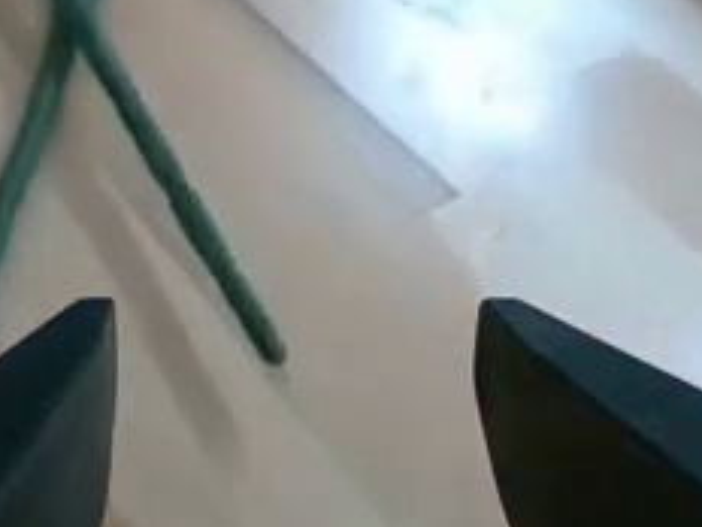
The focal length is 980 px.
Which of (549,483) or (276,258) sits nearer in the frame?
(549,483)

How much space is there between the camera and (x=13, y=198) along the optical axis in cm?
16.0

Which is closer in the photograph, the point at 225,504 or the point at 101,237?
the point at 225,504

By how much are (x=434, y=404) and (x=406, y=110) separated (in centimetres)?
6.7

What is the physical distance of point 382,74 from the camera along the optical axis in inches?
8.07

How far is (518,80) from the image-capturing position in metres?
0.215

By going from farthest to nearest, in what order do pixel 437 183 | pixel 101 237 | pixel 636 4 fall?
pixel 636 4
pixel 437 183
pixel 101 237

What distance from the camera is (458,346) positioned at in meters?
0.166

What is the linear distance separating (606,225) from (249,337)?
0.076 metres

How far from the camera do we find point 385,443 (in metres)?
0.151

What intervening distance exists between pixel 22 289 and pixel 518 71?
0.389 ft

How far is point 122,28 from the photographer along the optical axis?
195mm

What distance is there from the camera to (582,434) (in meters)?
0.088

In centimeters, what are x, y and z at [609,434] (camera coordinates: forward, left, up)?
(8.4, -2.0, -1.4)

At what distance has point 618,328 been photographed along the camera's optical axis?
177 millimetres

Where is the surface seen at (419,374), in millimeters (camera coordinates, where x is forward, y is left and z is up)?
(160, -10, -17)

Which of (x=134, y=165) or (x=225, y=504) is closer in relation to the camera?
(x=225, y=504)

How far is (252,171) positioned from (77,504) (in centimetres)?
10.4

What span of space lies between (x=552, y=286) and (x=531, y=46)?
6.8 centimetres

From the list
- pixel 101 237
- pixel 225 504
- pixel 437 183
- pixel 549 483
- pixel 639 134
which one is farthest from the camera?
pixel 639 134

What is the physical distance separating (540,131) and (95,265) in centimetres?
9.7

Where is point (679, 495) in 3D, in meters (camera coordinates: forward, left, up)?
(0.075, -0.023, -0.016)

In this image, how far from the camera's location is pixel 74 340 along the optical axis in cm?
8.9
